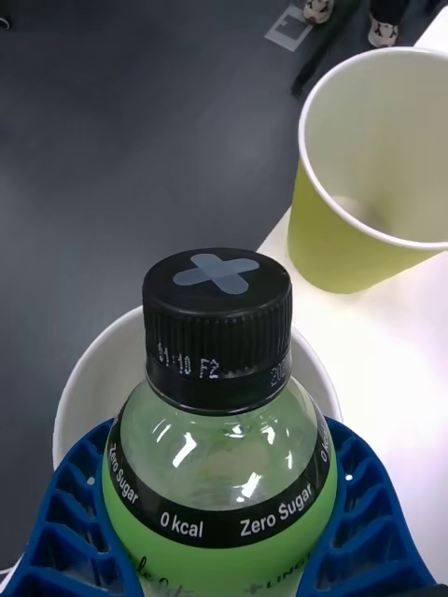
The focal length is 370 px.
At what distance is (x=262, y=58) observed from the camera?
1612 millimetres

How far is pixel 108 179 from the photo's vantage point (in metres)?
1.444

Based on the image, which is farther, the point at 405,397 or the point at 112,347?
the point at 405,397

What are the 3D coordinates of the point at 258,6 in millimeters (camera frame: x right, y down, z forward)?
(165, -1372, 1691)

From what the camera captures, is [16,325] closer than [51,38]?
Yes

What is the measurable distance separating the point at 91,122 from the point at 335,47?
3.743 feet

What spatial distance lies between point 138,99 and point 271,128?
1.883ft

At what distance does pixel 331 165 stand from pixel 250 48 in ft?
4.870

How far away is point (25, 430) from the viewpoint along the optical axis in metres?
1.203

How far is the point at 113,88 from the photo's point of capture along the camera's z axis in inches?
61.16

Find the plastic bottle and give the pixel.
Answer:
[220,438]

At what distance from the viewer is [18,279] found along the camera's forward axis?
1.335m

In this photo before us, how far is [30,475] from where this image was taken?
116.9 centimetres

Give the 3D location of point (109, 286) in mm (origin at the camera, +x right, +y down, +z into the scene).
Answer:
(-411, -50, 1335)

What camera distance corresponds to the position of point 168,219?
1.406m

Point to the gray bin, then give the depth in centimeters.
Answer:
[80, 392], 28.1 centimeters

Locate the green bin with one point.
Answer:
[374,177]

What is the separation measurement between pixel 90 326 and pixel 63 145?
2.498ft

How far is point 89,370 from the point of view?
11.14 inches

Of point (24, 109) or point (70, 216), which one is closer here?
point (70, 216)
